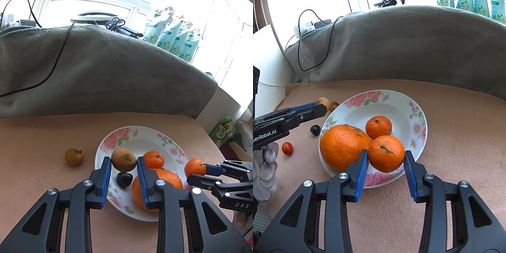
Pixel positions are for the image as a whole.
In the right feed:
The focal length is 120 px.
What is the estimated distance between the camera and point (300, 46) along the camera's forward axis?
0.252 meters

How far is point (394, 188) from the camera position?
14.5 cm

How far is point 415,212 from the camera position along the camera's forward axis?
0.118m

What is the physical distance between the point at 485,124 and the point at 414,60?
7.41 inches

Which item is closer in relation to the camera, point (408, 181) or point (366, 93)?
point (408, 181)

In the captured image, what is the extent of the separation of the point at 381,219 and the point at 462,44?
0.304 m

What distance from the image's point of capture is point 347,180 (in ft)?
0.241

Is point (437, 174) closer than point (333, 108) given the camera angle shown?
Yes

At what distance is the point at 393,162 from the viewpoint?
10.1 cm

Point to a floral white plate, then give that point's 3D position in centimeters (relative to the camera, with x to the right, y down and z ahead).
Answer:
(403,104), at (4.1, -3.7, 20.2)

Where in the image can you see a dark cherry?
(315, 130)

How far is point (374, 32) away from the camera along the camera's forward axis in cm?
17.9

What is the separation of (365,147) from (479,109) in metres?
0.228

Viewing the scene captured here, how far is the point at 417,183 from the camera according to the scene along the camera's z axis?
0.070 meters

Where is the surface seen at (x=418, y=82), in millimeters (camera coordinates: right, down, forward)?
(88, -101, 250)

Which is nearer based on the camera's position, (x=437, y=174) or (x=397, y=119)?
(x=437, y=174)

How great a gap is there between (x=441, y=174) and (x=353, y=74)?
0.934 ft

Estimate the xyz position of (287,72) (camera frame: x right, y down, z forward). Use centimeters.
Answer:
(-43.4, -24.4, 39.7)

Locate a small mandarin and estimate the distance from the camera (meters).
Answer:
(379, 126), 0.173 meters

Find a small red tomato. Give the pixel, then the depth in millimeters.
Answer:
[287,148], 212 millimeters

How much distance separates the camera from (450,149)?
0.157 metres
